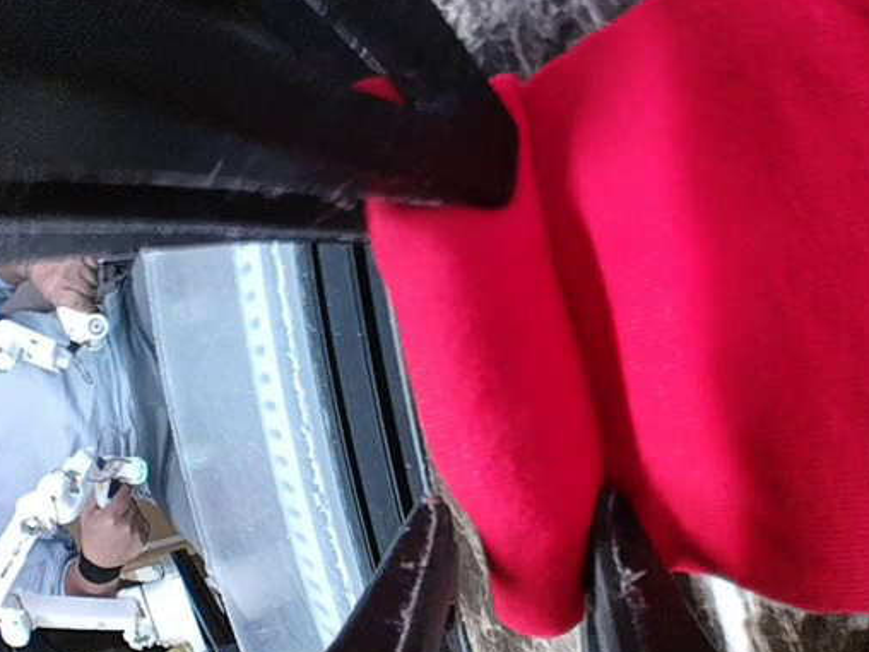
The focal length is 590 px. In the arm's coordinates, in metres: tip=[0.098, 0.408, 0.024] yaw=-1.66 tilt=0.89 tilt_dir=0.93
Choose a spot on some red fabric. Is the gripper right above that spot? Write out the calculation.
Red fabric: pixel (768, 302)
Spot straight below the gripper: (526, 530)
Offset right in the picture ≈ 0.029 m
Offset up in the picture ≈ 0.036 m
Picture right, in the arm's axes = (cos(yaw), sin(yaw)) = (cos(-1.66), sin(-1.66)) = (-0.089, -0.996)
Picture up, in the arm's axes = (-sin(yaw), cos(yaw)) = (0.996, -0.089)
Move = offset right × picture right + offset up × picture up = 0.029 × (-0.089, -0.996) + 0.036 × (0.996, -0.089) = (0.033, -0.032) m
Target = tip + move = (0.098, 0.408) + (0.033, -0.032) = (0.131, 0.376) m
Distance to move = √(0.033² + (-0.032)²) = 0.046 m
Lined up (within 0.02 m)? 0.046 ≥ 0.02, so no
